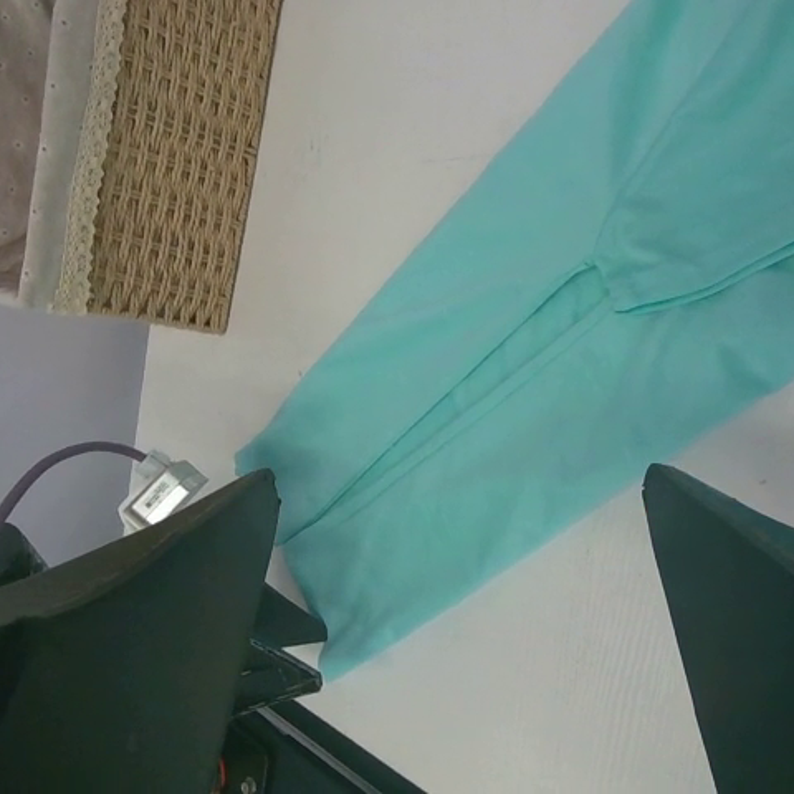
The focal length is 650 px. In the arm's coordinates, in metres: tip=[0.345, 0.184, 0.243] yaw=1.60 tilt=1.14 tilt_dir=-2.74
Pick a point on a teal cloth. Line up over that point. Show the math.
Teal cloth: at (751, 177)
Where the gripper would land: (743, 483)
Gap right in the image ≈ 0.015 m
Gap up in the image ≈ 0.159 m
Image right, in the arm's axes = (cos(yaw), sin(yaw)) = (cos(1.60), sin(1.60)) = (-0.029, 1.000)
Image up, in the arm's axes = (-sin(yaw), cos(yaw)) = (-1.000, -0.029)
Move = gap right * image right + gap up * image up = 0.015 * (-0.029, 1.000) + 0.159 * (-1.000, -0.029) = (-0.159, 0.010) m
Goal = tip + move = (0.345, 0.184) + (-0.159, 0.010) = (0.186, 0.194) m
Length of the move = sqrt((-0.159)^2 + 0.010^2) = 0.159 m
Lined up before moving (within 0.02 m)? 0.159 >= 0.02, so no
